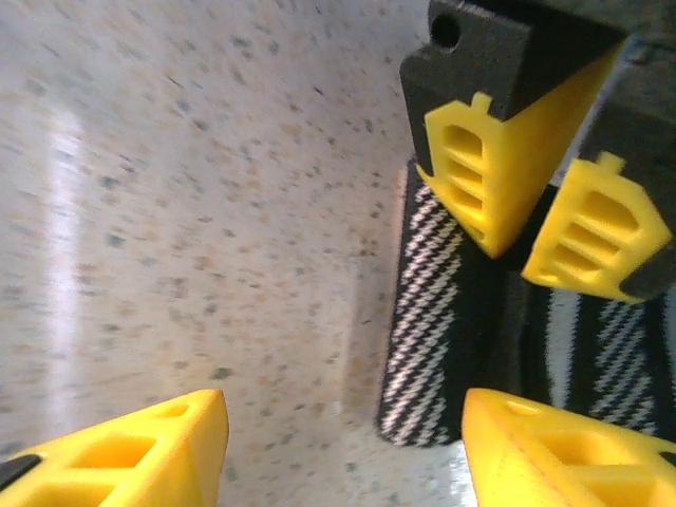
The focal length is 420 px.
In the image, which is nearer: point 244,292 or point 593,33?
point 593,33

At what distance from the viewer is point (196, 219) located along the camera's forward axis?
121 millimetres

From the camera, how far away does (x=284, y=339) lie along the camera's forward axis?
4.88 inches

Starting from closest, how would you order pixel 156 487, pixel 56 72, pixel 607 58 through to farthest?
pixel 156 487
pixel 607 58
pixel 56 72

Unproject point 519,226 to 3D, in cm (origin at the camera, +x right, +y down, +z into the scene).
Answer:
(5.4, -0.9, 12.4)

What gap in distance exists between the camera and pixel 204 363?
118 mm

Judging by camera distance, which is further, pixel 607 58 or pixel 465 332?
pixel 465 332

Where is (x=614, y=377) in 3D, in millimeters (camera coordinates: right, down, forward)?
(90, 39, 134)

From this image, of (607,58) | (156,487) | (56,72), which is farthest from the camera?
(56,72)

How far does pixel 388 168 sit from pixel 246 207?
48mm

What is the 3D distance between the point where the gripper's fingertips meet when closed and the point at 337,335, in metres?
0.04

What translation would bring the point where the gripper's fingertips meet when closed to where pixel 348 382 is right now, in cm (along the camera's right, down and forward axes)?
(0.1, 0.4, 3.5)

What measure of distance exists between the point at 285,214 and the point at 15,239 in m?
0.07

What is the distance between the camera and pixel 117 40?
4.67 inches

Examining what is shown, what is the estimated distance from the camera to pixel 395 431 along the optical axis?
0.372ft

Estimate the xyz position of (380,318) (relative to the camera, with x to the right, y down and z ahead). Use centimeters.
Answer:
(1.3, 1.9, 13.2)

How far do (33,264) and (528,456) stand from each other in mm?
124

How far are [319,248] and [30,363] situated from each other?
0.08 m

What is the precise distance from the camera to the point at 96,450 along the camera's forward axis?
0.07 metres

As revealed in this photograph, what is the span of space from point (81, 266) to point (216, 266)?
36 millimetres

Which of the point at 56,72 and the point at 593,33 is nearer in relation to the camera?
the point at 593,33

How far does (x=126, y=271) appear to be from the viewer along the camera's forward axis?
0.12m

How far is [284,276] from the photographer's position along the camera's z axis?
0.12 m

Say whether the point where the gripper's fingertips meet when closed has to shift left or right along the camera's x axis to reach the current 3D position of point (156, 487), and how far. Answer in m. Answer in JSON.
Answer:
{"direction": "left", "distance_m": 0.028}

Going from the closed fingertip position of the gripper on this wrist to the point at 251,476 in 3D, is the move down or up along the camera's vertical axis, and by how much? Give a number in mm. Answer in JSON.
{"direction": "down", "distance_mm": 29}

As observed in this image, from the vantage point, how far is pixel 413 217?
125mm

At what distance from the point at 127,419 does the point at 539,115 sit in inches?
3.97
